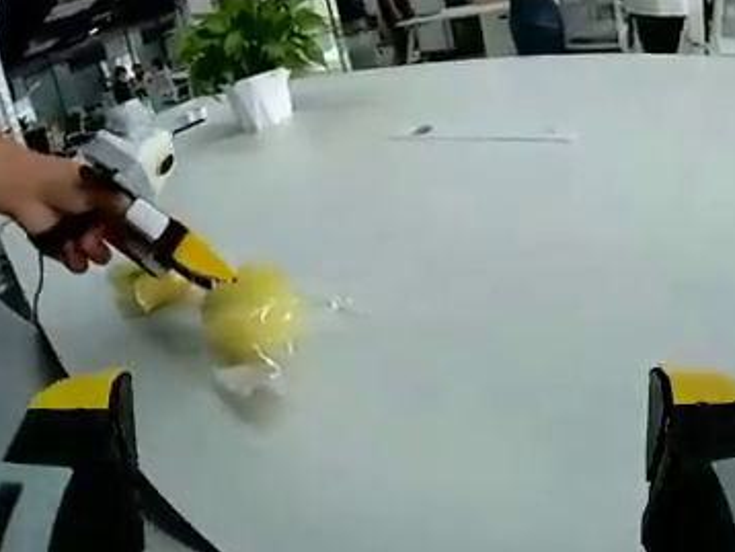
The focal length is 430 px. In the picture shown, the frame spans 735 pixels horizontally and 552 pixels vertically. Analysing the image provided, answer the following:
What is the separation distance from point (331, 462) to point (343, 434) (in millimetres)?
22

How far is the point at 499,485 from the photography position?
0.656ft

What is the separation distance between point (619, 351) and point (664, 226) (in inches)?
6.25

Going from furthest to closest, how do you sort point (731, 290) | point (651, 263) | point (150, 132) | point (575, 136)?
1. point (575, 136)
2. point (150, 132)
3. point (651, 263)
4. point (731, 290)

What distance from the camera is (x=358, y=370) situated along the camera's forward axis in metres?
0.295

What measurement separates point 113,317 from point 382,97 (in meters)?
0.761

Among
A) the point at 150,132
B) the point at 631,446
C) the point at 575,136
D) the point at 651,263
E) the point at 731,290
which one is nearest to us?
the point at 631,446

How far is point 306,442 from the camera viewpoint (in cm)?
25.3

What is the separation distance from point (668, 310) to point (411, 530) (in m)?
0.217

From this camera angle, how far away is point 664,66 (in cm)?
71.0

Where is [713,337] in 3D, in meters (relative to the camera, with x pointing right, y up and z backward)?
(0.222, -0.054, -0.216)

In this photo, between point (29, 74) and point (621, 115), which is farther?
point (29, 74)

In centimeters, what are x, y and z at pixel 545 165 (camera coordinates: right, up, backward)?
(21.1, 12.6, -47.0)

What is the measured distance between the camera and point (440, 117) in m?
0.711

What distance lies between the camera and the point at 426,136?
2.105ft

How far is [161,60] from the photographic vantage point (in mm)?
5240

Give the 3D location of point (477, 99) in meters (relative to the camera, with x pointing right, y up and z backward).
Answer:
(0.211, 0.334, -0.761)

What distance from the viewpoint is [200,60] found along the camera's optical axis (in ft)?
2.717

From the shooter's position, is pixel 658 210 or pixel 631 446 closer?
pixel 631 446

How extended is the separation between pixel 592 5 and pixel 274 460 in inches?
126.02

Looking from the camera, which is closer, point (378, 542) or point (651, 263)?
point (378, 542)

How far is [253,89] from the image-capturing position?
2.806 ft

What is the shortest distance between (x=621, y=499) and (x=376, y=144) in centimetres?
60.5
